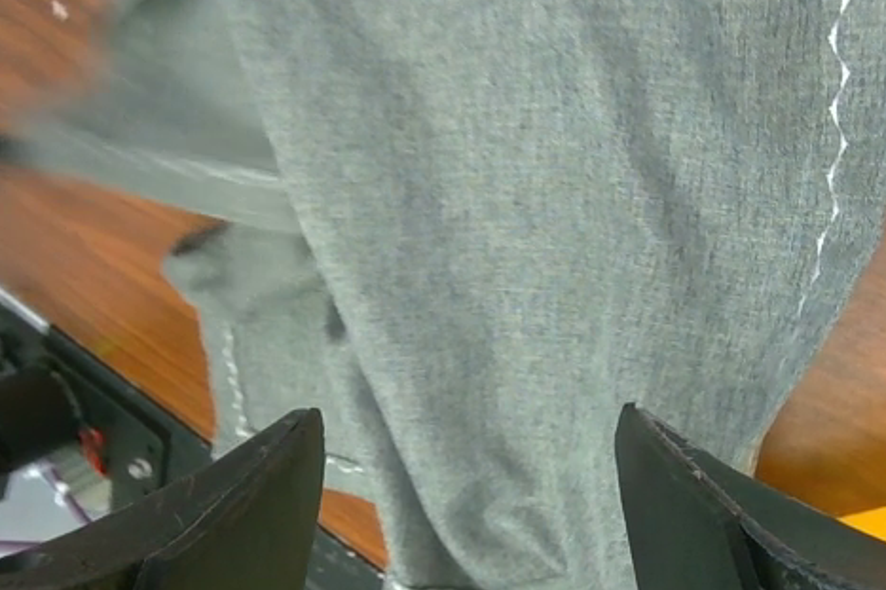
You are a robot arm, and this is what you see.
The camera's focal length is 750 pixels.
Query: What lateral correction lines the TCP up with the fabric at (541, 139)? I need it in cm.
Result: right by 2.8 cm
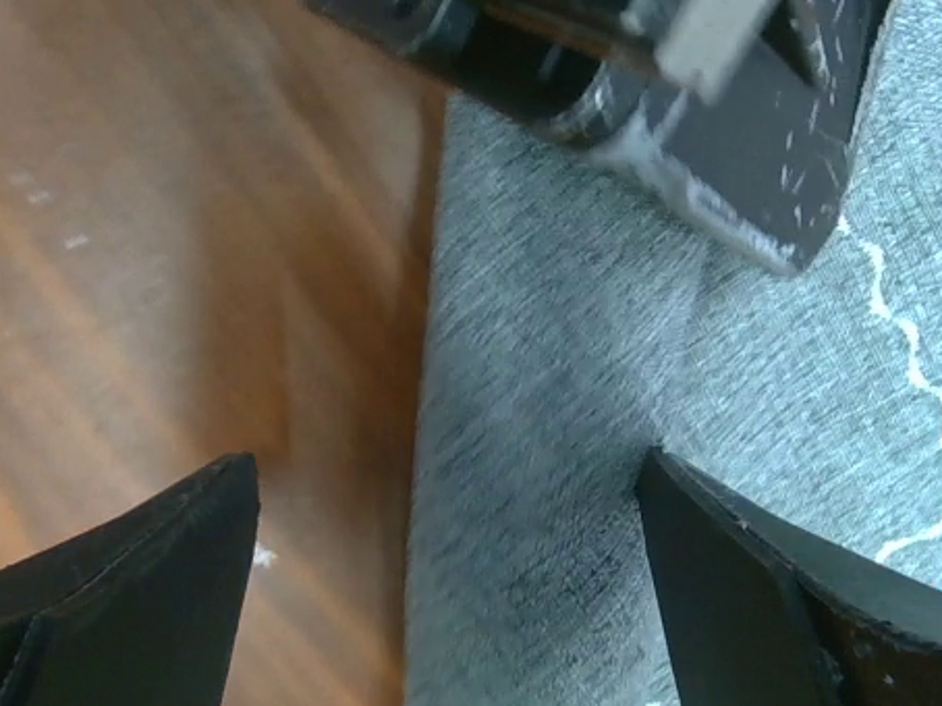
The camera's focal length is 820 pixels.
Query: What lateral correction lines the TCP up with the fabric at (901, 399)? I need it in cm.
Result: right by 10.0 cm
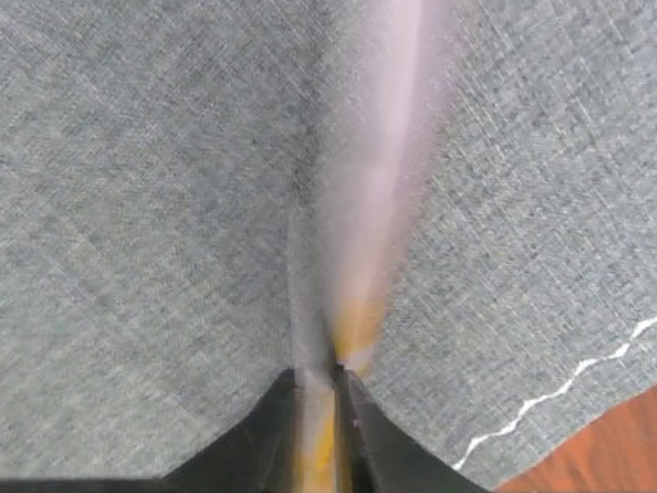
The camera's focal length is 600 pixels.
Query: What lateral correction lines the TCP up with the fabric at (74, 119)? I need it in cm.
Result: left by 6.6 cm
